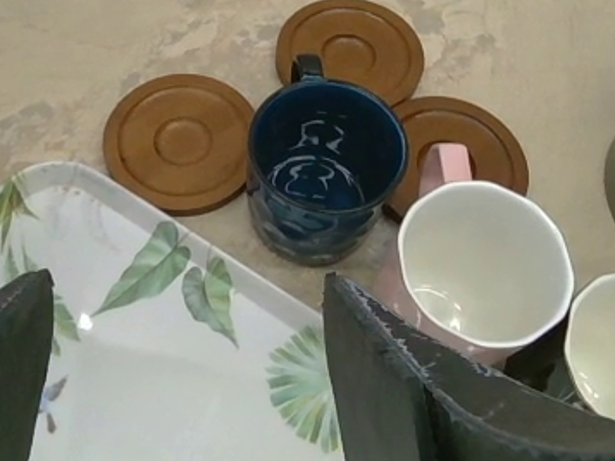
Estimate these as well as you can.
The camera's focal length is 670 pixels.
In image coordinates, must the pinkish-white cup located at (484, 267) move up or down to reach the leaf-patterned white tray located at (161, 394)?
Answer: down
is a 12 cm opening between the fingers too small for the navy cup located at (324, 162)? (yes/no)
Answer: No
To get to the leaf-patterned white tray located at (161, 394), must the pinkish-white cup located at (484, 267) move right or left in the picture?
Answer: left
In the displayed image, does the navy cup located at (324, 162) lie down or up relative to the leaf-patterned white tray located at (161, 394)?
Answer: up
Which way along the image's horizontal axis does the pinkish-white cup located at (484, 267) need to go to meet the navy cup located at (324, 162)? Reply with left or right.
Answer: left
